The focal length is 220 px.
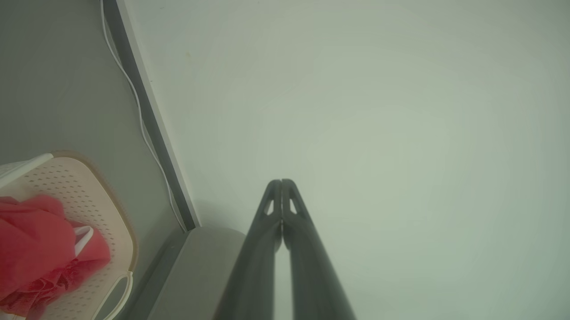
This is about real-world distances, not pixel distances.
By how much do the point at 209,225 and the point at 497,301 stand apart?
5.264ft

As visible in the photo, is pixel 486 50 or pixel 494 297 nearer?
pixel 486 50

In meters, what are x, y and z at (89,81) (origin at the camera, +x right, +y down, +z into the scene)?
(-0.509, -0.226, 0.526)

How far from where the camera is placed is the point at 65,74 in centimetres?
46.6

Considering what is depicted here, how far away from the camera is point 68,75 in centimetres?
47.1

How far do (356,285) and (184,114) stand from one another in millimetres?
1158

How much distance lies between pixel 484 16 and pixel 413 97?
25.9cm

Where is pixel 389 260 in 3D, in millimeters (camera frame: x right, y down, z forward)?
(487, 439, 1028)

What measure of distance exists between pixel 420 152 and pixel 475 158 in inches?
8.03

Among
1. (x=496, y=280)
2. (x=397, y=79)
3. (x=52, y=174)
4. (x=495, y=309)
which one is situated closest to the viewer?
(x=52, y=174)

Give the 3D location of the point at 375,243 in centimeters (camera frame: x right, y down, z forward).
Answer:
(39.8, 33.8, 97.6)

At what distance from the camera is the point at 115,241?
458mm

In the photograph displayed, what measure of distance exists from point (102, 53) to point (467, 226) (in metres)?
1.422

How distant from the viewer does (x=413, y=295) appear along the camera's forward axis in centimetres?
115.9

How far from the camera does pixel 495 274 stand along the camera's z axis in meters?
1.025

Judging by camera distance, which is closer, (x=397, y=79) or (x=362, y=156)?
(x=397, y=79)

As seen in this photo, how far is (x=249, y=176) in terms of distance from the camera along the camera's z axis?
83.5cm

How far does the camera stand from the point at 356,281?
1.129 metres

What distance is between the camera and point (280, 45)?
607 millimetres

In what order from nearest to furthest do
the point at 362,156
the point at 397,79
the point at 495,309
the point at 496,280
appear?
the point at 397,79 → the point at 362,156 → the point at 496,280 → the point at 495,309

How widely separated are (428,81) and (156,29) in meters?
0.805

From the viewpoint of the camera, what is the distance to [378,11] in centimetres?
55.1

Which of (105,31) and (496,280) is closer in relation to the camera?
(105,31)
